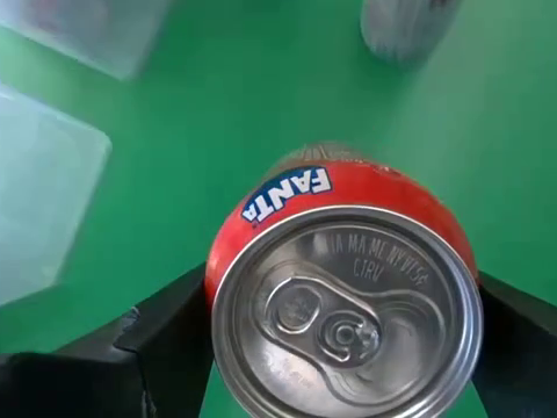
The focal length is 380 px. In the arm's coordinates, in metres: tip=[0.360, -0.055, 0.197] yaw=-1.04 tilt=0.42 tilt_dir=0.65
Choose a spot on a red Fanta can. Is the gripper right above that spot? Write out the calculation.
Red Fanta can: at (344, 304)
Going straight down, the gripper lands at: (336, 278)
Error right in the picture ≈ 0.001 m
Error up in the picture ≈ -0.002 m
Picture right, in the arm's axes = (cos(yaw), sin(yaw)) = (cos(-1.04), sin(-1.04)) = (0.506, -0.862)
Picture up, in the arm's axes = (-sin(yaw), cos(yaw)) = (0.862, 0.506)
Move = error right × picture right + error up × picture up = 0.001 × (0.506, -0.862) + (-0.002) × (0.862, 0.506) = (-0.001, -0.002) m
New position = tip + move = (0.360, -0.055) + (-0.001, -0.002) = (0.359, -0.057) m
Length of the move = √((-0.001)² + (-0.002)²) = 0.002 m
Lined up (within 0.02 m)? 0.002 < 0.02, so yes
